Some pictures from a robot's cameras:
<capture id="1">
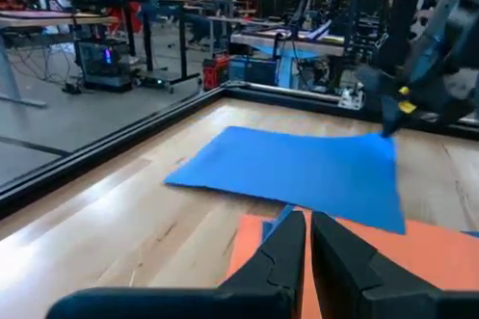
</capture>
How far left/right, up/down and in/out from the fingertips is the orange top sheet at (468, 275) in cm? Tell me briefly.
Travel 17.9 cm right, 14.5 cm down and 15.7 cm forward.
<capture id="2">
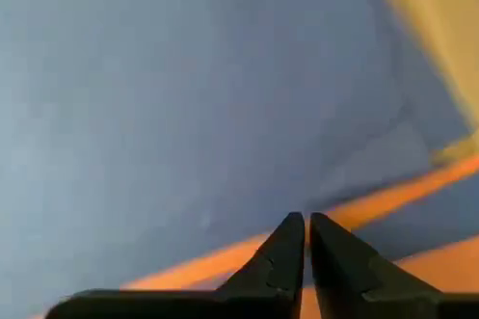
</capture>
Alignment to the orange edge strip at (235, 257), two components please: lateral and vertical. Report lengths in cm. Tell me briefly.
The offset is 2.5 cm left and 1.4 cm down.
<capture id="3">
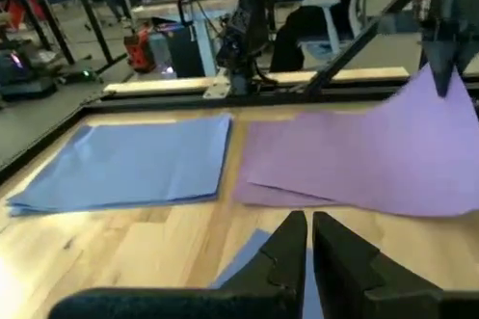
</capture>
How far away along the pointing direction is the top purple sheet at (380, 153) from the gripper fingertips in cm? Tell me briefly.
36.4 cm more.
